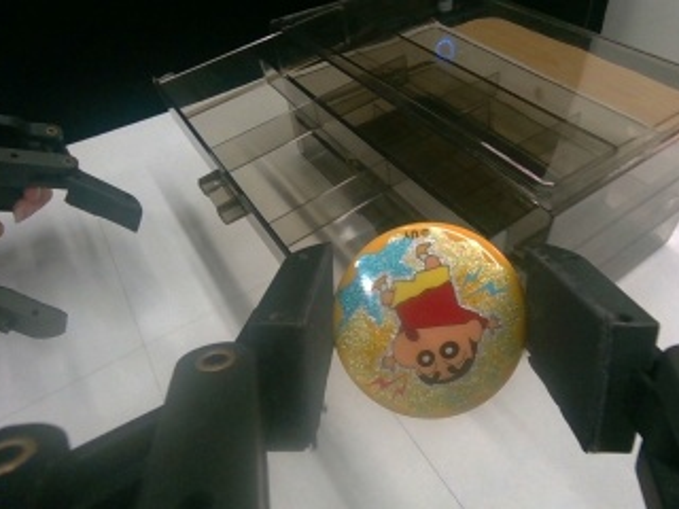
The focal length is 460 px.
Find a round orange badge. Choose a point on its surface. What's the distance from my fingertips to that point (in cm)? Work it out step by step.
Where the fingertips would meet: at (426, 280), depth ≈ 11.2 cm
Round orange badge: at (429, 302), depth ≈ 8.4 cm
Forward = object depth - fingertip depth = 8.4 - 11.2 = -2.8 cm
Right of the fingertips ≈ -0.2 cm
Down from the fingertips ≈ 0.2 cm
Distance = √(forward² + right² + down²) = √((-2.8)² + (-0.2)² + 0.2²) = 2.8 cm
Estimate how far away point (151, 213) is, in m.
0.332
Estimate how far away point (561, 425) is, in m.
0.212
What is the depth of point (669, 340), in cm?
23.6
